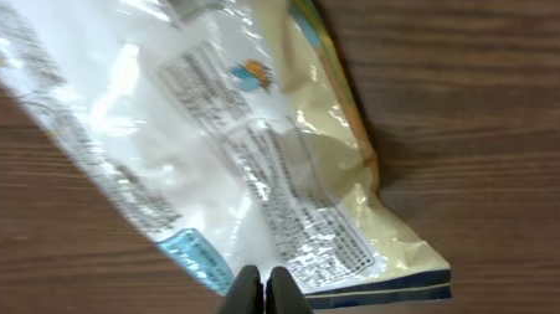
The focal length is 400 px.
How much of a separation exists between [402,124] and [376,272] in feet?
0.212

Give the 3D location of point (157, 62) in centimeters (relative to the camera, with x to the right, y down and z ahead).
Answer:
(-4.5, -3.4, 14.3)

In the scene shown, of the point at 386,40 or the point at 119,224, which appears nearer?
the point at 386,40

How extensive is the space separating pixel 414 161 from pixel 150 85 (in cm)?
12.3

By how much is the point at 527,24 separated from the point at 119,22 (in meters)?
0.146

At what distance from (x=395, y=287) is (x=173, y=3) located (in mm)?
148

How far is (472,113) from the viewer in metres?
0.173

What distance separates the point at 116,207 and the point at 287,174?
0.378 feet

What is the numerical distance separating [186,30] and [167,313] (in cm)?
23.1

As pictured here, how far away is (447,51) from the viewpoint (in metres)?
0.156

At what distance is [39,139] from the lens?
0.646ft

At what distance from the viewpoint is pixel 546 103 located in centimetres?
16.8

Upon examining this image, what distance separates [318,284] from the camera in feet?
0.604

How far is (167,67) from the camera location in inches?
5.69

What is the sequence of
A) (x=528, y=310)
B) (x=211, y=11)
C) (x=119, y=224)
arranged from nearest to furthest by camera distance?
(x=211, y=11) < (x=119, y=224) < (x=528, y=310)

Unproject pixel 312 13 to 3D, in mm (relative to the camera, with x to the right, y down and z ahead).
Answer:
(11, -52, 143)

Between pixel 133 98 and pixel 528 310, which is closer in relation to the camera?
pixel 133 98

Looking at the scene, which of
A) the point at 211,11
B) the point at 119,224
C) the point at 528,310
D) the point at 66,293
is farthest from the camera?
the point at 66,293

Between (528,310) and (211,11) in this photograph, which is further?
(528,310)

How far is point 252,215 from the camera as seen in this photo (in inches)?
7.02

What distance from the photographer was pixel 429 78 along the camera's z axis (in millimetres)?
164

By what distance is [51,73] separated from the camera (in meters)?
0.149

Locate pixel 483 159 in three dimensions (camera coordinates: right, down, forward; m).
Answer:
(0.093, 0.001, 0.188)
